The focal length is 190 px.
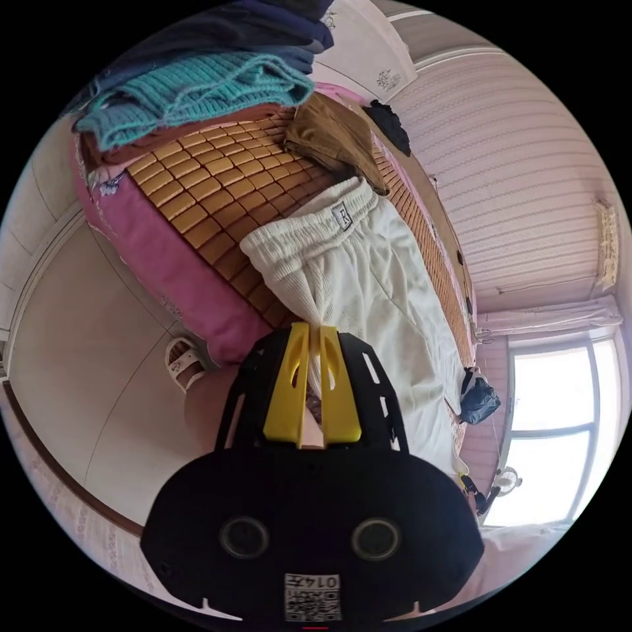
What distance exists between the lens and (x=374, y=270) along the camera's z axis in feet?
0.95

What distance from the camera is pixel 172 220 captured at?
0.14 meters

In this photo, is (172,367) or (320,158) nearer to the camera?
(320,158)

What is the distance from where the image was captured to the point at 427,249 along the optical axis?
0.60 meters

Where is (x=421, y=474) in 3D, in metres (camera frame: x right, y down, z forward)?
(0.033, 0.048, 0.041)

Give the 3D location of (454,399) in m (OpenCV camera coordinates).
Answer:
(0.603, 0.340, 0.642)

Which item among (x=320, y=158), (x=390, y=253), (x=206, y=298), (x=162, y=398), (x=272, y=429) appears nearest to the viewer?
(x=272, y=429)

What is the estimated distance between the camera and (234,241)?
0.17m

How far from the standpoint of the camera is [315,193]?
0.26 metres

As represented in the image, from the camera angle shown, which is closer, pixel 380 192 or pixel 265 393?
pixel 265 393

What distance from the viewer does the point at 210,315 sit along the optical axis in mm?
176

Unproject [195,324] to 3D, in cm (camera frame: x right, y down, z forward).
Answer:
(-13.7, 0.3, 18.1)

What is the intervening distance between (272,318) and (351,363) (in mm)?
125

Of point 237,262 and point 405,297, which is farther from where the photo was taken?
point 405,297

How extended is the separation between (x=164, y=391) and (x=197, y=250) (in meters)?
0.56

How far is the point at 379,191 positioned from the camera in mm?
313

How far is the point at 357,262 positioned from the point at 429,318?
13.07 inches

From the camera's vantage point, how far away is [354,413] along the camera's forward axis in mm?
68

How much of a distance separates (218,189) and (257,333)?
176 millimetres

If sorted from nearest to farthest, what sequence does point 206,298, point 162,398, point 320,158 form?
point 206,298 < point 320,158 < point 162,398

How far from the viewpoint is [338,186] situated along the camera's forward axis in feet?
0.78

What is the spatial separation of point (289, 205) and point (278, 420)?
25.6cm

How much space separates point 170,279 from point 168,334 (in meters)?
0.47
